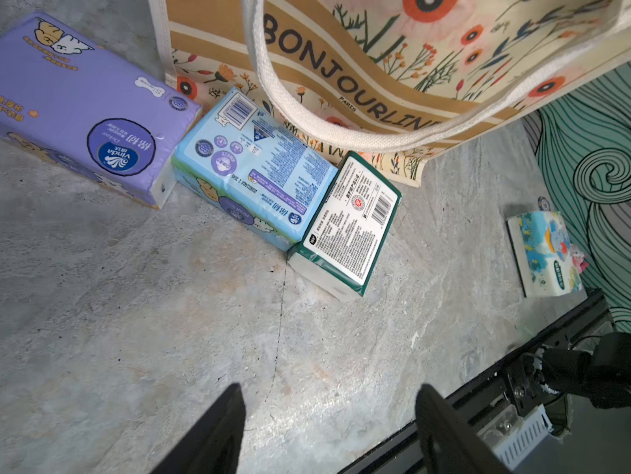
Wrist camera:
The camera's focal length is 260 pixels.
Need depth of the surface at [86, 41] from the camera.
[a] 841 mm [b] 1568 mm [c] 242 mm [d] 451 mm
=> [c]
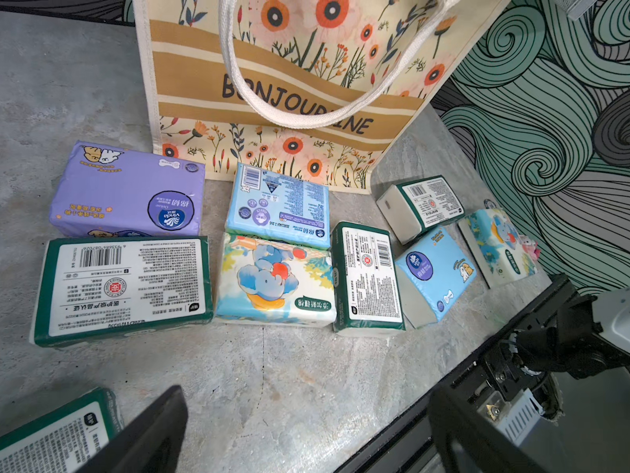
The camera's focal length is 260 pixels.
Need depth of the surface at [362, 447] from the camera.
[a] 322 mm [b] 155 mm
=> [a]
